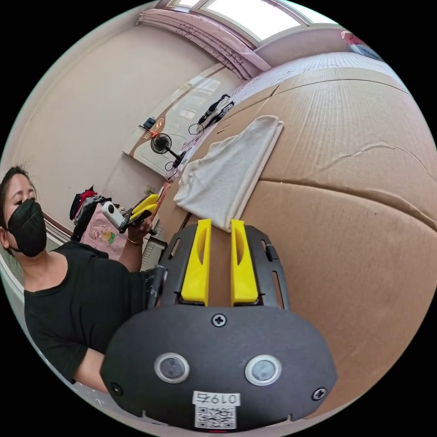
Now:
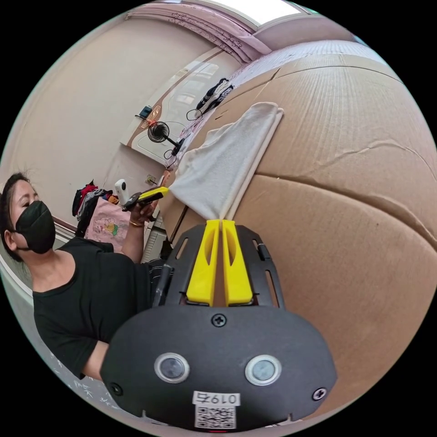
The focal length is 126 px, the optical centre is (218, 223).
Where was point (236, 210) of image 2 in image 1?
[241, 213]
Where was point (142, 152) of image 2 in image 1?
[144, 163]
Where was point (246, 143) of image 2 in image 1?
[250, 153]
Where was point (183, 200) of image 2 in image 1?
[186, 208]
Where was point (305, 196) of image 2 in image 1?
[308, 196]
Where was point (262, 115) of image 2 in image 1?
[264, 127]
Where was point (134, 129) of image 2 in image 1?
[137, 139]
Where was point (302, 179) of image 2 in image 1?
[304, 182]
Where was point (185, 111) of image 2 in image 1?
[187, 126]
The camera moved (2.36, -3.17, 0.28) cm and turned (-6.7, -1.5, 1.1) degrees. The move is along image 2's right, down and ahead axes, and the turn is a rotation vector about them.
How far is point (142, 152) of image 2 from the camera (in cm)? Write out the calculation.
In image 1: (144, 163)
Lens distortion: too large to triangulate
Depth by eye: about 171.5 cm
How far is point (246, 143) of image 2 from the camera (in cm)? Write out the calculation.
In image 1: (250, 153)
Lens distortion: too large to triangulate
Depth by eye: about 33.6 cm
